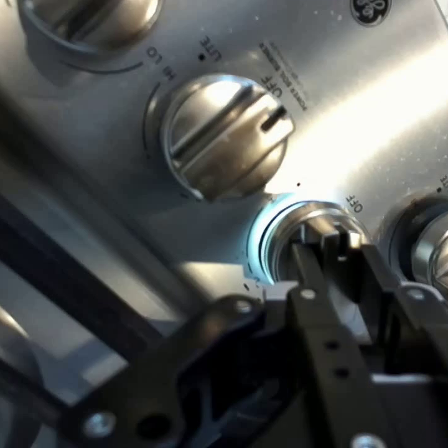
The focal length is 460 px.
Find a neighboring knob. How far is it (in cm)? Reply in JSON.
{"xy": [93, 25], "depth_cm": 12.4}
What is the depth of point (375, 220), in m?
0.204
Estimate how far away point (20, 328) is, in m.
0.219
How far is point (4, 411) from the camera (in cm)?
23.2
